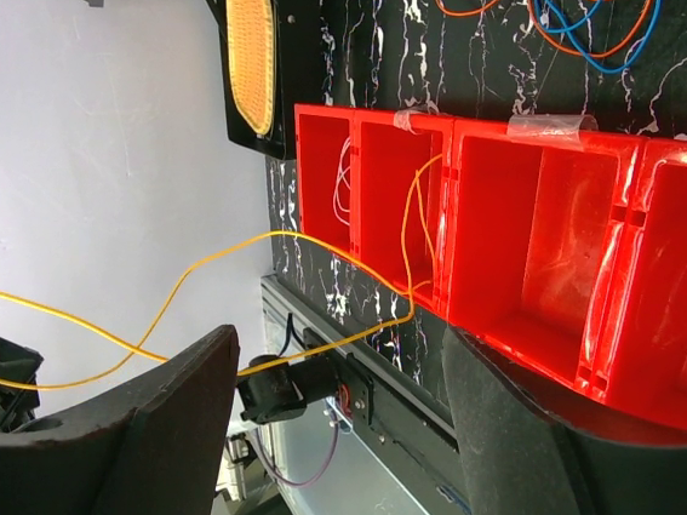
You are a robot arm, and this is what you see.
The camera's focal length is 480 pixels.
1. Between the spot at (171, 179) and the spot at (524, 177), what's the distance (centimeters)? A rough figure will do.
64
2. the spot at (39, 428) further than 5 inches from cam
no
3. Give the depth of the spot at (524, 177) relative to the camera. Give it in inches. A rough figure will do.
13
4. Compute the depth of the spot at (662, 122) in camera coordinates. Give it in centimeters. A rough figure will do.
27
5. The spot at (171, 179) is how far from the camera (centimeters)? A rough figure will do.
81
